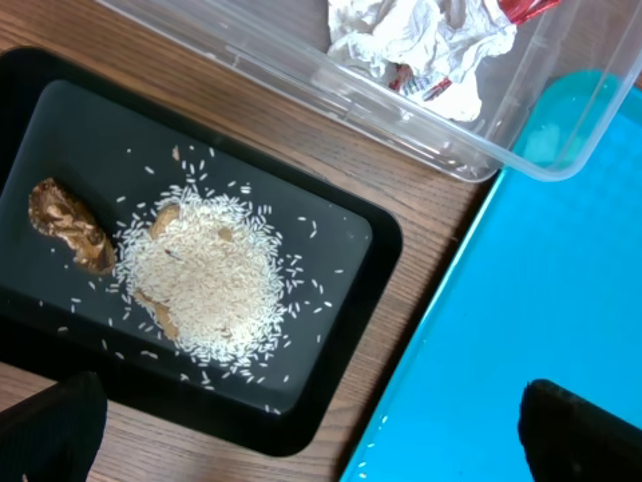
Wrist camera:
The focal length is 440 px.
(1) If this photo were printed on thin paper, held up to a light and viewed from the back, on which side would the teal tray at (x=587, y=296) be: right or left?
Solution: Left.
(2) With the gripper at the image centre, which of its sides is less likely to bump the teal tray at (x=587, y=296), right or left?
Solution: Left.
